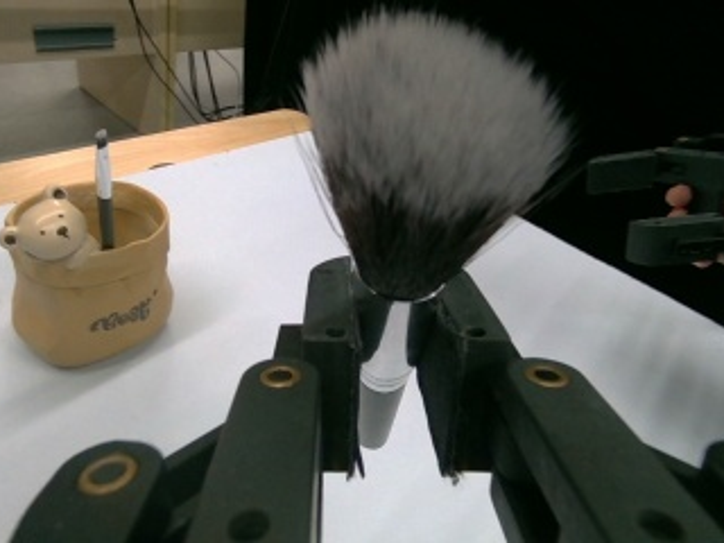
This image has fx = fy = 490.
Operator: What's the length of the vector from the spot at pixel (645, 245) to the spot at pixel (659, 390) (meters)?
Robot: 0.171
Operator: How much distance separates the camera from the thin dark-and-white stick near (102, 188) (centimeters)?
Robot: 19.5
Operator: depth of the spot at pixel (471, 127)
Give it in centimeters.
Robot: 6.7
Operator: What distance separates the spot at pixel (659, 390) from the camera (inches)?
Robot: 14.5
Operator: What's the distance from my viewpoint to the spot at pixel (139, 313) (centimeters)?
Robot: 26.5
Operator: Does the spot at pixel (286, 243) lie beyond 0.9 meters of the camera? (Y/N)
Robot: N
